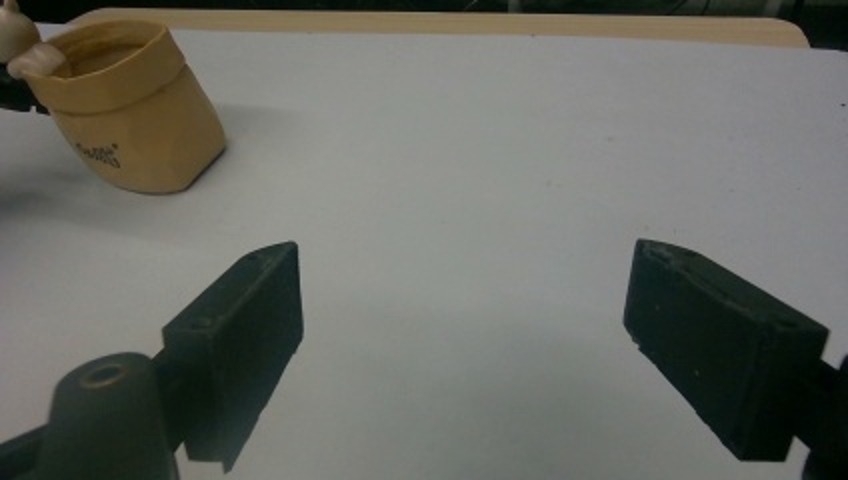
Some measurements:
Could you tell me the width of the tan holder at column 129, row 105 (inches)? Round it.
The tan holder at column 129, row 105 is roughly 3in across.
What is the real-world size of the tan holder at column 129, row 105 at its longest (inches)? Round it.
Measured end to end, the tan holder at column 129, row 105 is approximately 4in.
